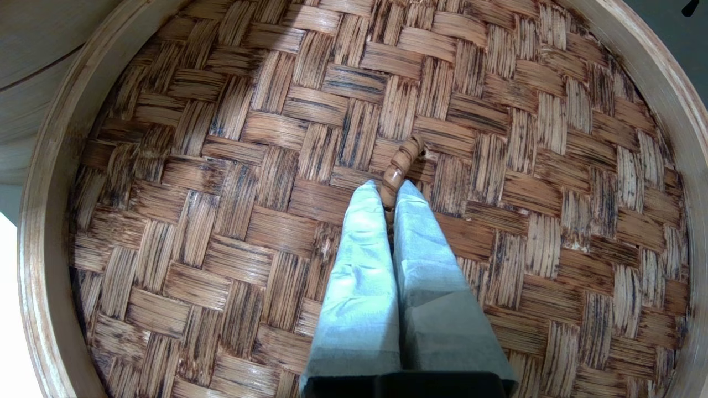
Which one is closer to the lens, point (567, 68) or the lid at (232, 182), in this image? The lid at (232, 182).
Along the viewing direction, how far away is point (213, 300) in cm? Approx. 12.4 cm.
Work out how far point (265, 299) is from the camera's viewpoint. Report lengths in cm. Approx. 12.3 cm.
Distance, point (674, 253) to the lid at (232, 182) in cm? Approx. 17.1 cm.
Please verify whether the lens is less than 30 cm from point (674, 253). Yep.
